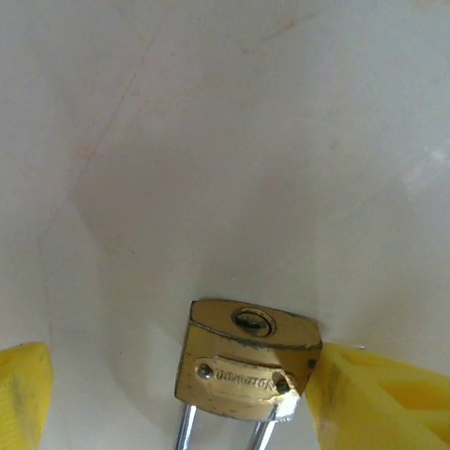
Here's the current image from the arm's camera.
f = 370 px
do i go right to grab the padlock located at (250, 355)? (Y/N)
Y.
